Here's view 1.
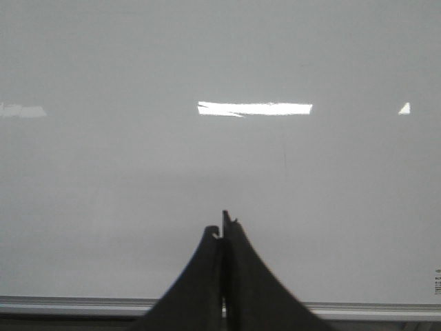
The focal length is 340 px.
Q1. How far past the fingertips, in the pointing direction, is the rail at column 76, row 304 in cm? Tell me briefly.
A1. About 19.4 cm.

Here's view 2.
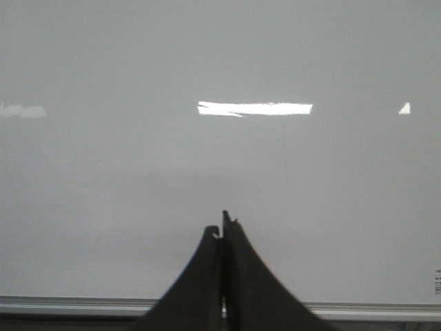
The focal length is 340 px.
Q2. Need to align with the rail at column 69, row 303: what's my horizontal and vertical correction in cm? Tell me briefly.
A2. Correction is 16.6 cm left and 21.0 cm down.

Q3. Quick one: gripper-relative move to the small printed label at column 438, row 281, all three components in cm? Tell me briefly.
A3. Should be 23.1 cm right, 18.2 cm down and 20.0 cm forward.

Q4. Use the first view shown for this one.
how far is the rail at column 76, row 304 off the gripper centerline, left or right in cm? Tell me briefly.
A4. That's 15.9 cm left.

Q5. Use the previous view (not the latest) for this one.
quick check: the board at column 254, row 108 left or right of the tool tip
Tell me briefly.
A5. The answer is right.

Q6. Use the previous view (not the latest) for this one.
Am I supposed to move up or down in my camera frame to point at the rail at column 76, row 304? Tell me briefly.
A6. I'd say down.

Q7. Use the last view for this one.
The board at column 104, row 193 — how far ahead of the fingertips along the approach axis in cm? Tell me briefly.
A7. 22.9 cm from the fingertips.

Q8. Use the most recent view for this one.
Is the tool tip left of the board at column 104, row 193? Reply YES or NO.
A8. NO.

